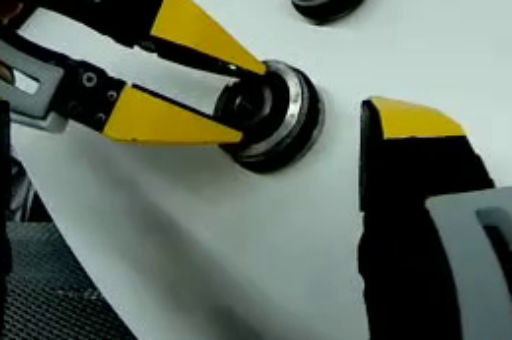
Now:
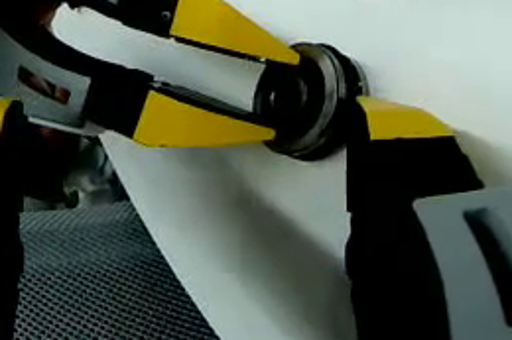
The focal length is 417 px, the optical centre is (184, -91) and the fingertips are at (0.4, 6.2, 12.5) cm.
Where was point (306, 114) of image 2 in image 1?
[267, 123]
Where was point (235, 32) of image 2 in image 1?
[211, 39]
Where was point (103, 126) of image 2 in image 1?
[71, 119]
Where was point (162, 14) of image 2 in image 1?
[144, 15]
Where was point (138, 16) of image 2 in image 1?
[118, 16]
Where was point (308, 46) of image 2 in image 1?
[273, 61]
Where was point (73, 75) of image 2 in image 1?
[45, 65]
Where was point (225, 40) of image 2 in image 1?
[202, 44]
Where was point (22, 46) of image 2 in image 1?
out of view
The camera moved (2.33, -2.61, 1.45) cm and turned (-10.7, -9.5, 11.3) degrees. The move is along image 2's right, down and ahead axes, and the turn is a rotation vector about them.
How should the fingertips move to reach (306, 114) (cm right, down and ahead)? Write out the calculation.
In image 1: (267, 123)
Lens distortion: large, but it mostly cancels out here
Corrected for the turn = (267, 123) rotated by (10.7, 9.5, -11.3) degrees = (366, 15)
Disparity in y = 15 - 114 = -99 px
Pixels from centre = 15 - (-91) = 106 px
Depth = (focal length * move down - pixels from centre * move ahead) / disparity = (417 * (-2.61) - 106 * 1.45) / (-99) = (-1088.37 - 153.7) / (-99) = -1242.07 / (-99) = 12.5 cm
Right of the camera ~ 4.1 cm
Down from the camera ~ 7.0 cm
From the fingertips = (right, down, depth) - fingertips = (4.1, 7.0, 12.5) - (0.4, 6.2, 12.5) = (3.7, 0.8, 0.0) cm
If I closed now, would that point be between the fingertips? maybe
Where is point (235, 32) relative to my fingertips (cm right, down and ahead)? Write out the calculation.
In image 1: (211, 39)
Lens distortion: small
Corrected for the turn = (211, 39) rotated by (10.7, 9.5, -11.3) degrees = (297, -54)
Disparity in y = -54 - 32 = -86 px
Pixels from centre = -54 - (-91) = 37 px
Depth = (focal length * move down - pixels from centre * move ahead) / disparity = (417 * (-2.61) - 37 * 1.45) / (-86) = (-1088.37 - 53.65) / (-86) = -1142.02 / (-86) = 13.3 cm
Right of the camera ~ 1.7 cm
Down from the camera ~ 4.1 cm
From the fingertips = (right, down, depth) - fingertips = (1.7, 4.1, 13.3) - (0.4, 6.2, 12.5) = (1.3, -2.1, 0.8) cm
If I closed now, would that point be between the fingertips? no
